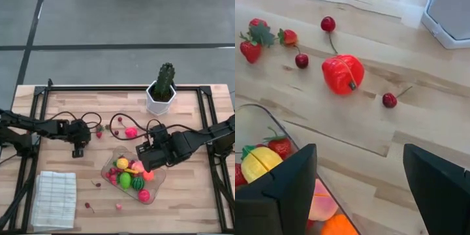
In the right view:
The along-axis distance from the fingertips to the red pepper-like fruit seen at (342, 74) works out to 202 mm.
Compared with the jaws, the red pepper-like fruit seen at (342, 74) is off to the left.
